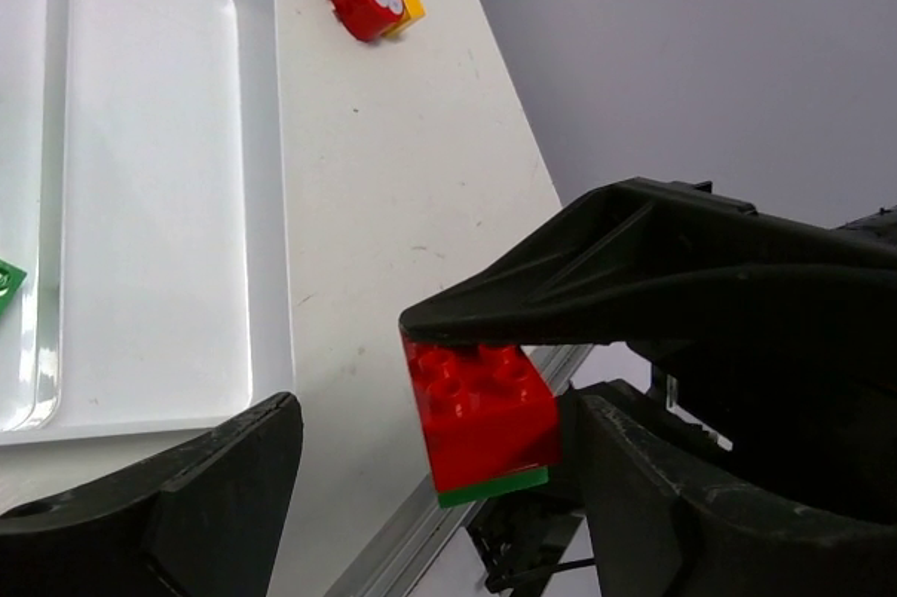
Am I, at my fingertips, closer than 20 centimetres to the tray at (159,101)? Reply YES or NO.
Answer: NO.
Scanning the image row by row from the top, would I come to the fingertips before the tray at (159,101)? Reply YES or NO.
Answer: NO.
